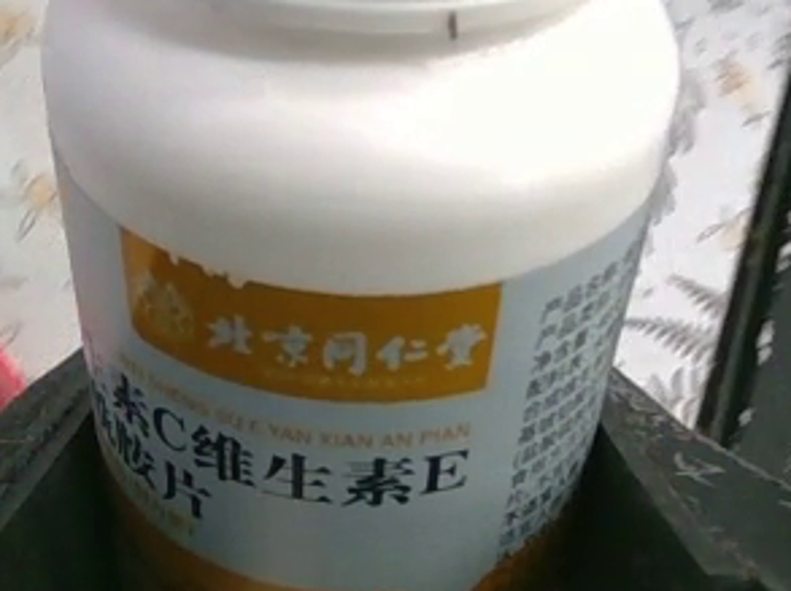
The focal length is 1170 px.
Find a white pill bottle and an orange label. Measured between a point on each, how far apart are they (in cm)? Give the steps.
White pill bottle: pixel (363, 44), depth ≈ 7.2 cm
Orange label: pixel (282, 341), depth ≈ 8.0 cm
Difference in the image plane ≈ 2.0 cm
Depth difference = 8.0 − 7.2 = 0.8 cm
Total distance = √(difference in the image plane² + depth difference²) = √(2.0² + 0.8²) = 2.2 cm
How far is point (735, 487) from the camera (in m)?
0.094
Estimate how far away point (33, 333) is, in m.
0.361
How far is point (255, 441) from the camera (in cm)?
8.8
